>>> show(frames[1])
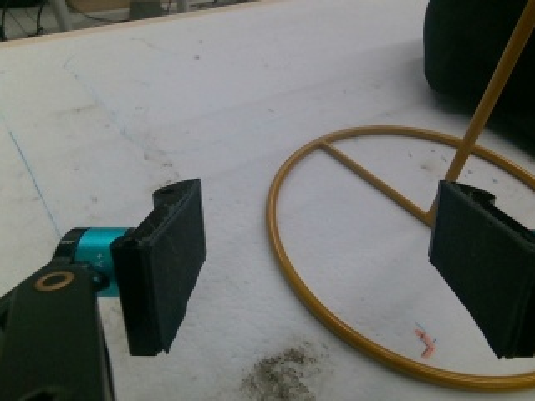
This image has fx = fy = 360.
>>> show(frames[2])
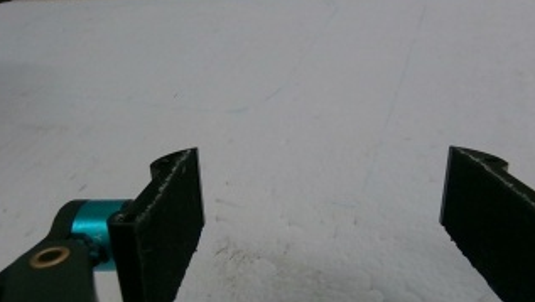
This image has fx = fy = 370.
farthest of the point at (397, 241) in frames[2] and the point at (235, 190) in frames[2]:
The point at (235, 190) in frames[2]
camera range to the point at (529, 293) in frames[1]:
2.7in
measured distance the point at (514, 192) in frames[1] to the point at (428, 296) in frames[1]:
3.9in
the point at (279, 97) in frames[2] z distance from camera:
9.0in
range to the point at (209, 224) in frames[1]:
6.9in
